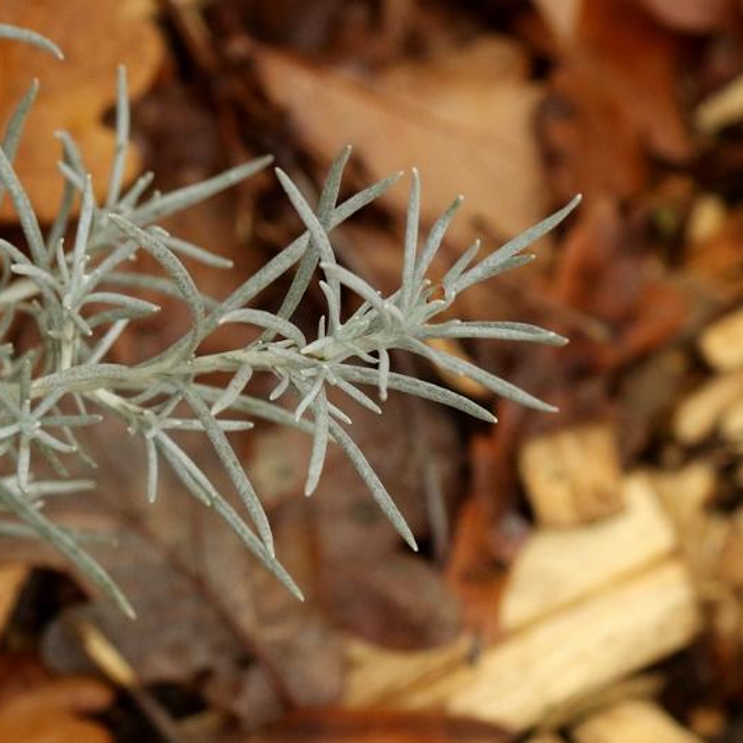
Calculate the distance from the wood chip at (573, 651) to the fallen oak leaf at (428, 127). [cm] Answer in JSON.
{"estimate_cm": 11.5}

open gripper how much for the curled dry leaf at (243, 597), in cm? Answer in JSON.
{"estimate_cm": 5.2}

Compute the real length of the wood chip at (573, 651). [cm] Answer in JSON.
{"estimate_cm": 6.3}

